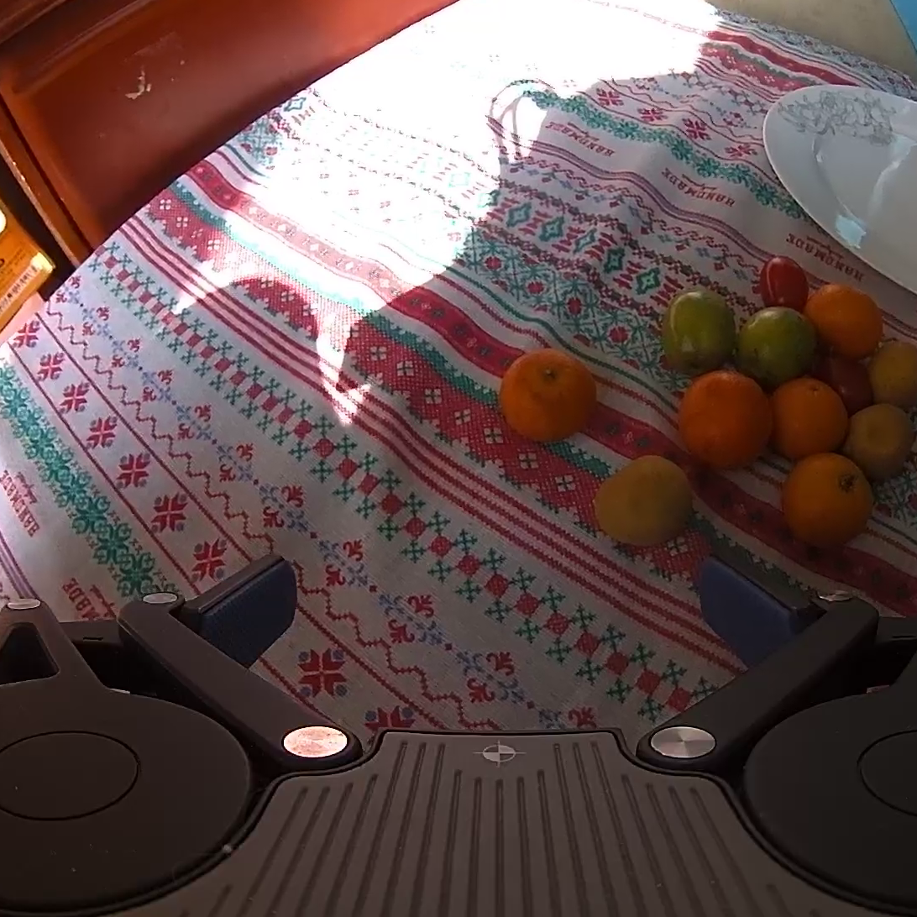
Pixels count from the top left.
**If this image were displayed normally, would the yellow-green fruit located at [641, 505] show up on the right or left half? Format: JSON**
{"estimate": "right"}

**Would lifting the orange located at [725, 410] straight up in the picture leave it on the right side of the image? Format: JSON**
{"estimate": "yes"}

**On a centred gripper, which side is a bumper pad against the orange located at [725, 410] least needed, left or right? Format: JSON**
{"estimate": "left"}

